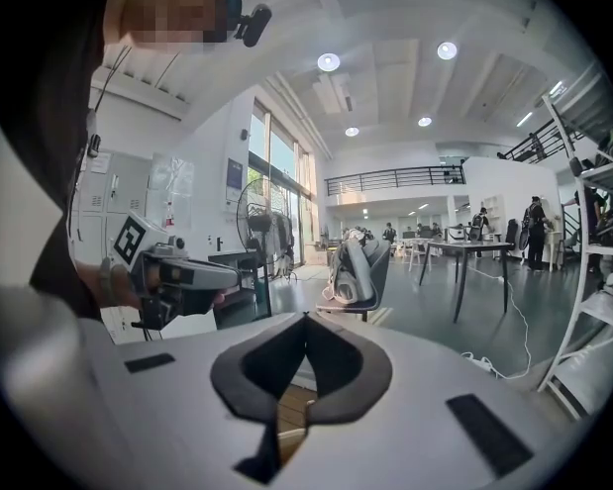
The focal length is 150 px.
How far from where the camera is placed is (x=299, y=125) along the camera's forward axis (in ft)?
13.026

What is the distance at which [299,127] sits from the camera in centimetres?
400.1

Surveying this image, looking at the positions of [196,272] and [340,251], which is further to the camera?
[340,251]

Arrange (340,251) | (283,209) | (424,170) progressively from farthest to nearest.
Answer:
1. (424,170)
2. (283,209)
3. (340,251)

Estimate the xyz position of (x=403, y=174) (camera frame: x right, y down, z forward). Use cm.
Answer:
(362.1, -261.6, 467.8)

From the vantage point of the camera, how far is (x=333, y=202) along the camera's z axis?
19.141 feet

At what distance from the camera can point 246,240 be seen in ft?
7.512

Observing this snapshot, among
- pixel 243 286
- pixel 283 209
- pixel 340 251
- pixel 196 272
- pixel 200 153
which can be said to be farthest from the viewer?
pixel 283 209

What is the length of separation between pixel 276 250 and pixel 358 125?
5422 millimetres

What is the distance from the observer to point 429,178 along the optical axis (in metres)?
4.281

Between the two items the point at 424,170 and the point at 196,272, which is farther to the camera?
the point at 424,170

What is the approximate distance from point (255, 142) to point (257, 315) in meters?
3.424

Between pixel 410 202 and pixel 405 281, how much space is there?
3.948m

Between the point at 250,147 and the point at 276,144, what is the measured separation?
1.197 metres

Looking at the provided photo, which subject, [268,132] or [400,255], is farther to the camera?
[400,255]

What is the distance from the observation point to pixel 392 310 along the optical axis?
1.491 metres

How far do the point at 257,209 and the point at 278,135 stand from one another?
9.010 feet

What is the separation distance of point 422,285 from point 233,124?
4095mm

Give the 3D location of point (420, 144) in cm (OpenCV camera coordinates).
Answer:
(438.6, -387.9, 422.7)

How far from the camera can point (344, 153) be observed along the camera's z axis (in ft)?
17.868

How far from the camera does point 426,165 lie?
4.301 meters

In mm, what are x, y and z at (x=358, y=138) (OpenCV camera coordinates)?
(2057, -4200, 4930)

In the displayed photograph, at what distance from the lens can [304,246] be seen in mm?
4745
